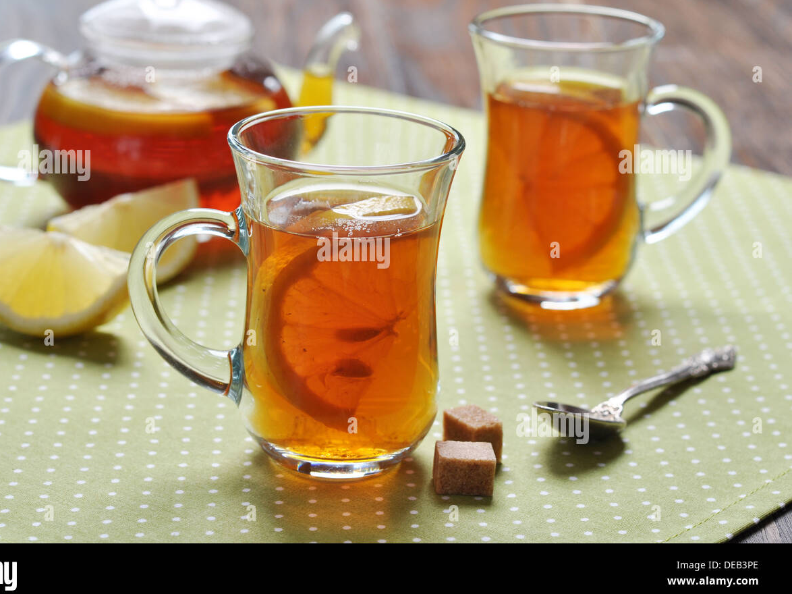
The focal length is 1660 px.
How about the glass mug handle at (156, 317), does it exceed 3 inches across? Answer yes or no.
no
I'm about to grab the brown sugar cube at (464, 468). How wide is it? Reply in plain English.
About 0.7 inches.
